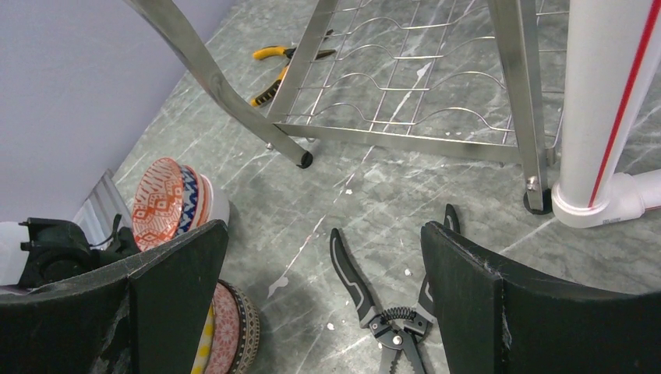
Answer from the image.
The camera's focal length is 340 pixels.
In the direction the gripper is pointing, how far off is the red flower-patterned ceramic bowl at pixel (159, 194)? about 7.8 in
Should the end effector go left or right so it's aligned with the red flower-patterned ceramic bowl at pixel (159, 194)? left
